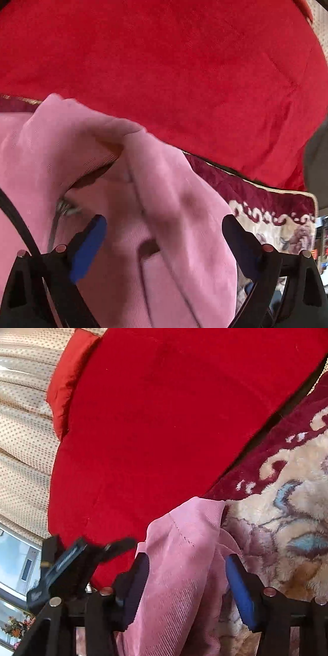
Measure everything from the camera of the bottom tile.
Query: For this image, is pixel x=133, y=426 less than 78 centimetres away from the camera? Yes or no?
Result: yes
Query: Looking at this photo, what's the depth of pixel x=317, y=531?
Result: about 11.4 centimetres
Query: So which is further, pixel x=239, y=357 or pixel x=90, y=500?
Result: pixel x=90, y=500
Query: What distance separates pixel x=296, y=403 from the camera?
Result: about 21.0 centimetres
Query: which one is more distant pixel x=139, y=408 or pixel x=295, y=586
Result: pixel x=139, y=408
